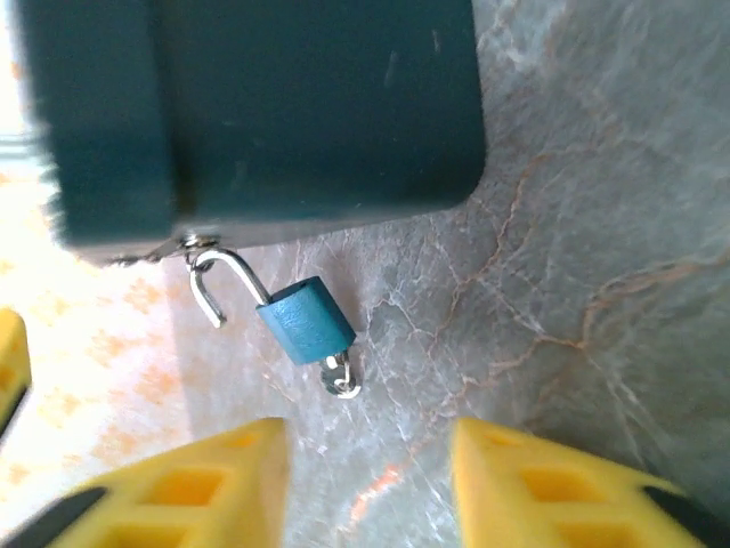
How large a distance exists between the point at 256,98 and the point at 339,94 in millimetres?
14

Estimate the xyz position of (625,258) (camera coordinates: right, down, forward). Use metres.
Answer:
(0.039, -0.002, 0.068)

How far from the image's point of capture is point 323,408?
182 millimetres

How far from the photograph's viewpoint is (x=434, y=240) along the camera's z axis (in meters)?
0.108

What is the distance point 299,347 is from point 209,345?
28.8cm

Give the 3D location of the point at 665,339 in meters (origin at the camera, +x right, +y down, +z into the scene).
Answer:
(0.043, 0.010, 0.064)

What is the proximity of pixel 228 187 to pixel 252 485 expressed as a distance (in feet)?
0.148

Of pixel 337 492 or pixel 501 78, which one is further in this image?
pixel 337 492

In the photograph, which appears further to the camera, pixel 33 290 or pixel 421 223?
pixel 33 290

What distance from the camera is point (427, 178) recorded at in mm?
85

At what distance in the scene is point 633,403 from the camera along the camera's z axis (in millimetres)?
69

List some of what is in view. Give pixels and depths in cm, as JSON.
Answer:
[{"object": "starry-night box", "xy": [264, 102], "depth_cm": 6.6}, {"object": "padlock", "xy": [307, 324], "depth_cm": 13.7}, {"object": "key", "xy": [341, 376], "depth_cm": 16.0}]

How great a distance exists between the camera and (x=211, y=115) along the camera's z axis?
0.202 feet

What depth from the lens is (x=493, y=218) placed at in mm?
91

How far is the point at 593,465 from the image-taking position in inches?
2.76

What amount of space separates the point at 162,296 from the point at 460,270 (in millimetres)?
706

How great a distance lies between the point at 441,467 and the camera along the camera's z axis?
0.116 metres

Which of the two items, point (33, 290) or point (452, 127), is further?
point (33, 290)
